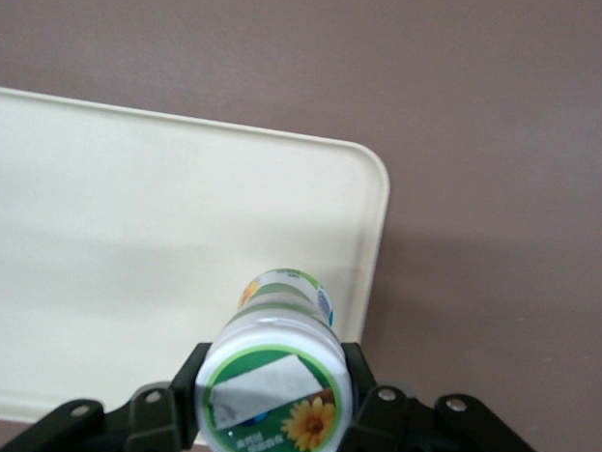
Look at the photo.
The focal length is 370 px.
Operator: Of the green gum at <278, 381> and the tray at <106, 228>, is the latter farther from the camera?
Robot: Yes
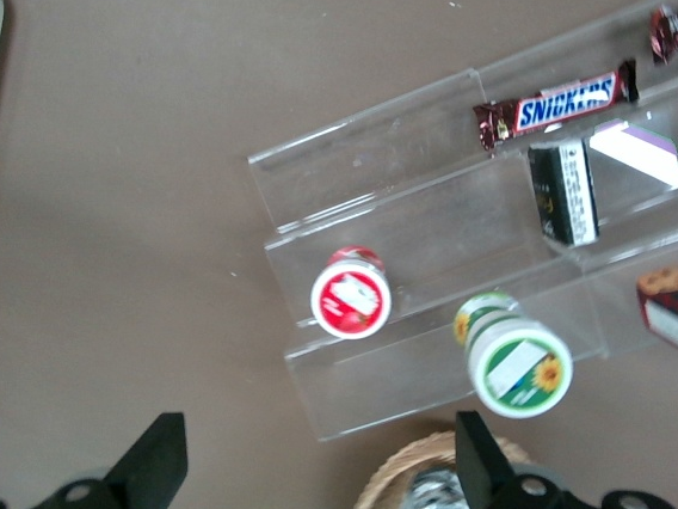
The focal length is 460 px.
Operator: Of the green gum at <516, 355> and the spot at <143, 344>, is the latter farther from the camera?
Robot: Yes
